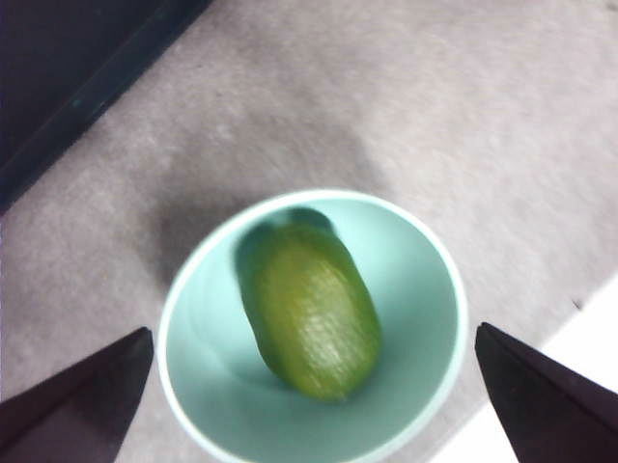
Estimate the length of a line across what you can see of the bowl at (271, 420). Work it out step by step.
Physical span ≈ 12.4 cm
Opposite edges: (159, 326), (466, 326)
Apparent span = 466 - 159 = 307 px
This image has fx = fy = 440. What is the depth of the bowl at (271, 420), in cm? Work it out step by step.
Depth = focal length * physical span / apparent span = 440 * 12.4 / 307 = 17.8 cm
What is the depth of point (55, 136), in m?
0.18
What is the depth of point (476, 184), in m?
0.23
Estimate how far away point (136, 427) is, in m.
0.22
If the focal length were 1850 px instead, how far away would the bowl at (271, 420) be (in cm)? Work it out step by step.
Depth = focal length * physical span / apparent span = 1850 * 12.4 / 307 = 74.7 cm
